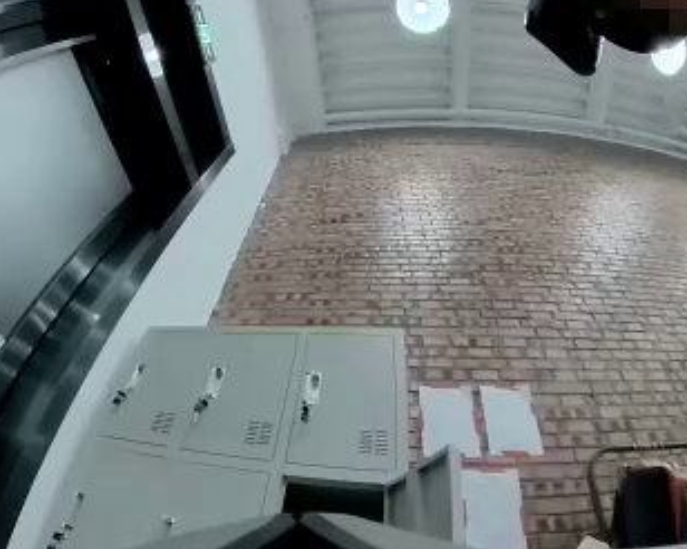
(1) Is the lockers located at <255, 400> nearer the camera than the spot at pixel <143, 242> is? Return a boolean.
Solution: True
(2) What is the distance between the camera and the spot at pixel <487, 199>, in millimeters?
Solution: I'd estimate 2337 millimeters.
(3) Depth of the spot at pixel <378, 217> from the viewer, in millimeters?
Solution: 2223 millimeters, roughly.
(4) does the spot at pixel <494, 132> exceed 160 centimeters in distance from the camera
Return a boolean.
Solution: True
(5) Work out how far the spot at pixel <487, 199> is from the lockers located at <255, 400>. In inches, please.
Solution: Close to 83.9 inches.
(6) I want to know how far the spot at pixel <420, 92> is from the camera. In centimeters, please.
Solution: Maybe 365.7 centimeters.
